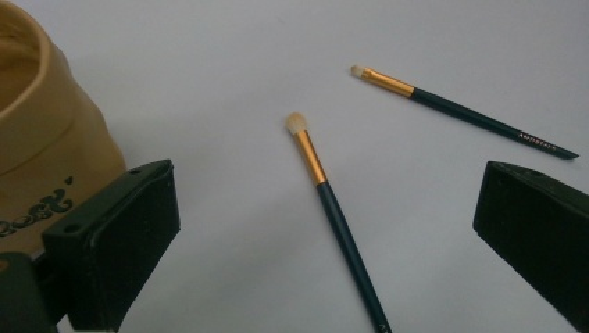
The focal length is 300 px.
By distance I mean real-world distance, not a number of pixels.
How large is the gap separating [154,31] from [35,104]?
14.7 centimetres

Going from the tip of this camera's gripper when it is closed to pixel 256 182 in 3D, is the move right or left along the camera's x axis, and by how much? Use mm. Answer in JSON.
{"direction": "left", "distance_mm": 31}

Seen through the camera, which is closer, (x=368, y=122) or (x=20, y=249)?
(x=20, y=249)

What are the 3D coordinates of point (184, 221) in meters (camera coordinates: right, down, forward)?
(-0.056, 0.028, 0.153)

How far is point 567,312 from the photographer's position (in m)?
0.067

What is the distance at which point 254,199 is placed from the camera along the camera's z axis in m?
0.162

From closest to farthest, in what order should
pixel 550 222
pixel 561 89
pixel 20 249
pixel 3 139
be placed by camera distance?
pixel 550 222 < pixel 3 139 < pixel 20 249 < pixel 561 89

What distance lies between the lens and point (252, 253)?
14.8 cm

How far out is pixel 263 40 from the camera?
21.9cm

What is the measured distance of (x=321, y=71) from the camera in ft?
0.686

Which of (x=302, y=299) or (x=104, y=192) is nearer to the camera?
(x=104, y=192)

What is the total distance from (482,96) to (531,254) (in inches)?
6.70

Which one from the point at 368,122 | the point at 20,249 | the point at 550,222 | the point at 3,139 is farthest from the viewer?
the point at 368,122

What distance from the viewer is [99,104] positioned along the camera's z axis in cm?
18.1

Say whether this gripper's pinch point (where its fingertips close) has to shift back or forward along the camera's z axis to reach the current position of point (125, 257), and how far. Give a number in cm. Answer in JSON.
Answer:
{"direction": "back", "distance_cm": 4.4}

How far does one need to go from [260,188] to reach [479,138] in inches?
5.67

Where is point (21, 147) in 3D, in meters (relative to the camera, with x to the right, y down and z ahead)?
(-0.087, -0.006, 0.095)

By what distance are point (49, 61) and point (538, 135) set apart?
262 mm

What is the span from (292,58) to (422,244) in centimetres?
14.7

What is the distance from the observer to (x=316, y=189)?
167mm

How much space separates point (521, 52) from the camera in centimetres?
23.7

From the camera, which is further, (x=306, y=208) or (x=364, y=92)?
(x=364, y=92)

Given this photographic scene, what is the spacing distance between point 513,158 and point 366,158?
0.312 ft

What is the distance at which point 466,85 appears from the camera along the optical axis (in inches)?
8.45

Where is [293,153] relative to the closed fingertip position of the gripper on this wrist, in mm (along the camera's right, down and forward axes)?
(-10, -10, 65)

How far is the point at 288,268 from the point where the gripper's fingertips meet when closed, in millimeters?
60

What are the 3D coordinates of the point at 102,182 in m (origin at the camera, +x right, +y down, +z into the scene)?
(-0.085, 0.007, 0.132)
